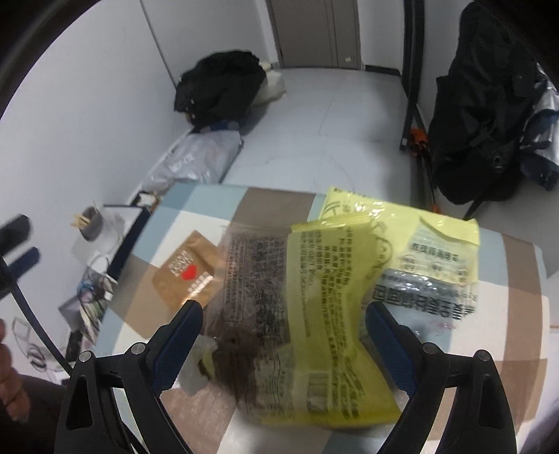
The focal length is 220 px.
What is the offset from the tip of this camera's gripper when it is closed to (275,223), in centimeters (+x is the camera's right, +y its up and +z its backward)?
(-0.9, 5.1, -4.0)

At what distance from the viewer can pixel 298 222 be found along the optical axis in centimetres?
16.6

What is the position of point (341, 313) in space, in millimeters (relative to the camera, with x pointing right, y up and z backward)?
(28, -36, -101)

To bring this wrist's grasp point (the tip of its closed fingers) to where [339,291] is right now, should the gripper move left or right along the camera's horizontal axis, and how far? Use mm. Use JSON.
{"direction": "right", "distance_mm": 26}

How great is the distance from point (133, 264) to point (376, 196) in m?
0.718

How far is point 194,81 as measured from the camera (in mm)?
698

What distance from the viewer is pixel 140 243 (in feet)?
0.609

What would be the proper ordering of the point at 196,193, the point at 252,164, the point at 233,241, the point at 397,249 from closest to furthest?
the point at 397,249
the point at 233,241
the point at 196,193
the point at 252,164

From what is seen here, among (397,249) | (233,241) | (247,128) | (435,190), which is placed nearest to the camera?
(397,249)

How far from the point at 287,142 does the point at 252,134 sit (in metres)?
0.217

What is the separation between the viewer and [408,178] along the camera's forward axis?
2.331ft

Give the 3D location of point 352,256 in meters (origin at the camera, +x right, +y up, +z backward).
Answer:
(0.036, -0.008, -0.111)

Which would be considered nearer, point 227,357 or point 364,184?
point 227,357

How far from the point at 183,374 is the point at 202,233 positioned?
117mm

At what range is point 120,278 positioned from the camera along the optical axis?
0.168 meters

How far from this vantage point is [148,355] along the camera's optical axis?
6.0 cm

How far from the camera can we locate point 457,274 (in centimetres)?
11.3

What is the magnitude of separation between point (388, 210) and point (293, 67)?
2340mm

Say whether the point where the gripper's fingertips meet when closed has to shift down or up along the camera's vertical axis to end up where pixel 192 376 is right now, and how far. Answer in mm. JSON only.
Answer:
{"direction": "down", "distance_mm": 57}

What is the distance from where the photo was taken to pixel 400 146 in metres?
0.768

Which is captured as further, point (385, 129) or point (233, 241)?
point (385, 129)

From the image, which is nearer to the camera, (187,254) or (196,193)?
(187,254)

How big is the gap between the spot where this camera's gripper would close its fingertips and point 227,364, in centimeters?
5.7

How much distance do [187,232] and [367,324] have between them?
0.161 meters

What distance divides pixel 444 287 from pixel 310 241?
3.86 inches

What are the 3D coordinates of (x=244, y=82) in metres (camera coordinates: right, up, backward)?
(-0.184, 0.724, -0.768)

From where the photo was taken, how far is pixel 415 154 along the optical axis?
2.393ft
